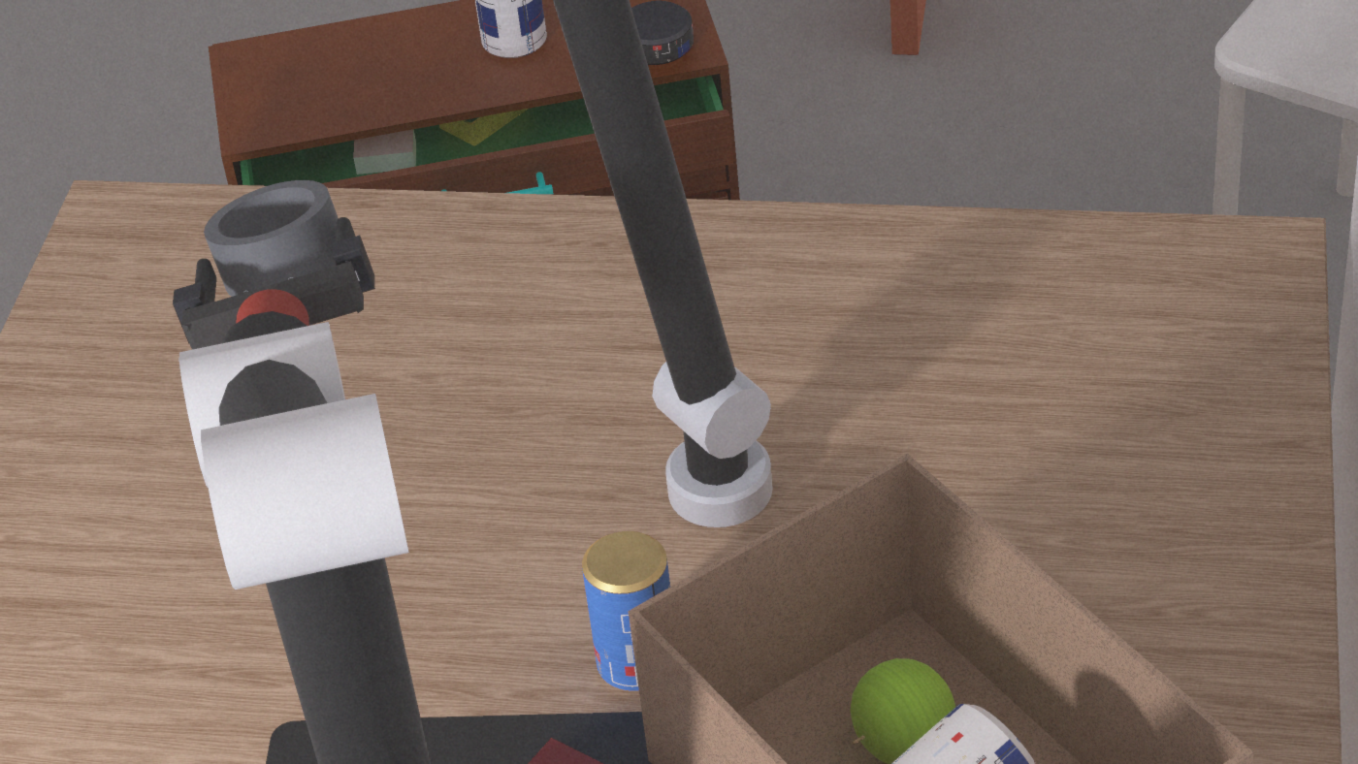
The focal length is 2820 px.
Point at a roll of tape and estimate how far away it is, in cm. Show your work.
Pixel: (273, 235)
Edge pixels: (211, 252), (337, 215)
Size in pixels = √((337 − 211)² + (252 − 215)²) = 131 px
Real size ≈ 9.7 cm
Distance from the camera = focal length × real size / size in pixels = 2820 × 9.7 / 131 = 208.8 cm
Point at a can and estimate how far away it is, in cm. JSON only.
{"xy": [617, 591], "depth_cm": 215.0}
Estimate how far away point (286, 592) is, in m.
1.64
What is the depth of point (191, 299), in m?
2.03
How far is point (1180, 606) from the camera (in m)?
2.25
